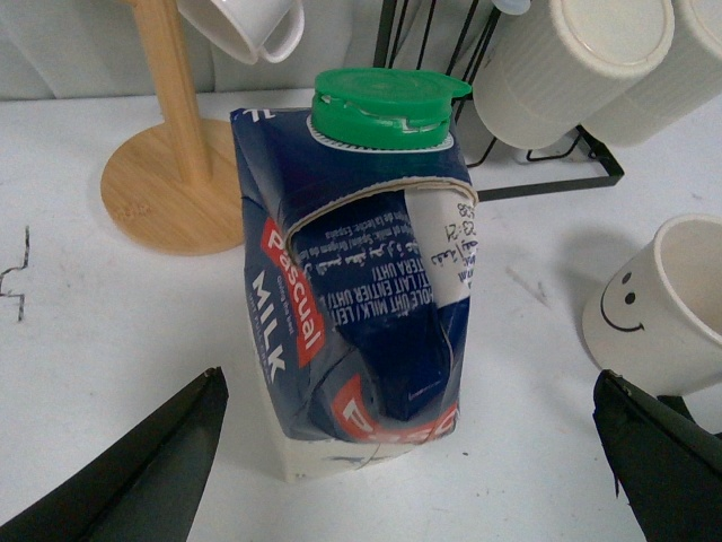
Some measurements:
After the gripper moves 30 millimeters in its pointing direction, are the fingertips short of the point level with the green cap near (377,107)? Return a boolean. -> false
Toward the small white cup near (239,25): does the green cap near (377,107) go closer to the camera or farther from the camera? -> farther
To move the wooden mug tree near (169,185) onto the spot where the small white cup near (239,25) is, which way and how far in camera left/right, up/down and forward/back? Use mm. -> right: 72 / up: 63 / back: 86
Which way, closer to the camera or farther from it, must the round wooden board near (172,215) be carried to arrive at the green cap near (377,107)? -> closer
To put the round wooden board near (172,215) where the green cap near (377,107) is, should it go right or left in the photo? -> right
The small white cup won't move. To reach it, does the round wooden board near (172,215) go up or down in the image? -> up
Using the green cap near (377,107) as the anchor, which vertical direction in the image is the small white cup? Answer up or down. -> up
